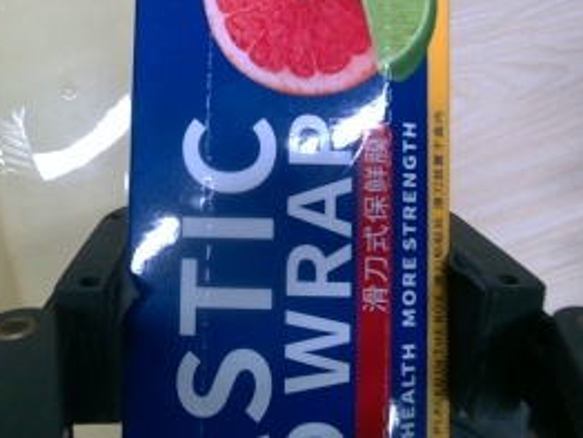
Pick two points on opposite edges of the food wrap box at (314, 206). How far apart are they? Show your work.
True span ~ 5.2 cm
Edge pixels: (130, 206), (446, 206)
Apparent span = 446 - 130 = 316 px
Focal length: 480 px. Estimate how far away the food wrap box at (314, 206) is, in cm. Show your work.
Depth = focal length * true span / apparent span = 480 * 5.2 / 316 = 7.9 cm
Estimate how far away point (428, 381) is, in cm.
7.7
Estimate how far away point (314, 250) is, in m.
0.078
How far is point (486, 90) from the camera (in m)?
0.409
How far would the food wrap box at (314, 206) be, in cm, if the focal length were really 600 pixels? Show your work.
Depth = focal length * true span / apparent span = 600 * 5.2 / 316 = 9.9 cm
